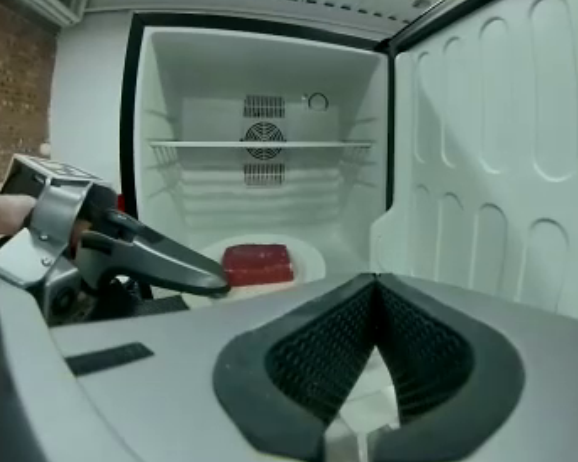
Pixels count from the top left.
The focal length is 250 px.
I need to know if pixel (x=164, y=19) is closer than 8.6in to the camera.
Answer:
No
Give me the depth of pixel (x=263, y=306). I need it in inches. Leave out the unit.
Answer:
4
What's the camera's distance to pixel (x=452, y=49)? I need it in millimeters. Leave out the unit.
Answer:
187
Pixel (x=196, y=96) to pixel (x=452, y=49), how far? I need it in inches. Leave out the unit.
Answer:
20
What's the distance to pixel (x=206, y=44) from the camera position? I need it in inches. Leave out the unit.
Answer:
13
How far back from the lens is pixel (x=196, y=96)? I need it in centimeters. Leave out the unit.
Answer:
50
